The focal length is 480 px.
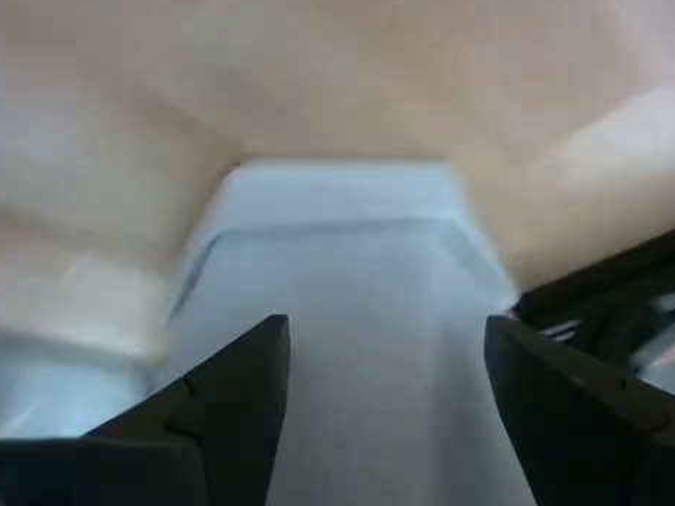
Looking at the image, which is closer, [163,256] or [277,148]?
[277,148]

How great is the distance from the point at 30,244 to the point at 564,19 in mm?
189

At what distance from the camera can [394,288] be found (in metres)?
0.127

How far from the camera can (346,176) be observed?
0.474ft

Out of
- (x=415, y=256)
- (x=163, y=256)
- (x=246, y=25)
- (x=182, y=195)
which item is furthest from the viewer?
(x=163, y=256)

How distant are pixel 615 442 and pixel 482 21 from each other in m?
0.093

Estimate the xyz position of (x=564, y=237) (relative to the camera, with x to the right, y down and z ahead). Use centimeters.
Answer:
(9.1, -0.6, 18.7)

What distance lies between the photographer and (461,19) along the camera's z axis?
11.0cm

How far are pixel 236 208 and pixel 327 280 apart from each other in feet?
0.130

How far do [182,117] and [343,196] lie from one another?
50 millimetres

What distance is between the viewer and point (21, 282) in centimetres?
20.3

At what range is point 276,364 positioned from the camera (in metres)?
0.089

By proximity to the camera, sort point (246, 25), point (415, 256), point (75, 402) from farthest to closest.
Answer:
1. point (75, 402)
2. point (415, 256)
3. point (246, 25)

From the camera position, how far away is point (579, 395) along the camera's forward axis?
7.0 centimetres

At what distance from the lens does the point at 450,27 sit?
0.366 feet

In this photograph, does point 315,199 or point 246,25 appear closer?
point 246,25

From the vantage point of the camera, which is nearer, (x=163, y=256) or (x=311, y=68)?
(x=311, y=68)

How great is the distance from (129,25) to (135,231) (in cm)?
8.3

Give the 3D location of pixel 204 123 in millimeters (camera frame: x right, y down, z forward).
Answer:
(-37, -36, 134)

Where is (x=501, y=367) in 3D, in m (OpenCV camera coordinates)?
(0.034, 0.024, 0.096)

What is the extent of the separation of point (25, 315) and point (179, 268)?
0.298 feet

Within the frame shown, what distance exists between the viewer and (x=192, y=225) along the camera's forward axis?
0.567 feet

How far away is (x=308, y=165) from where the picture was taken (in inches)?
5.85
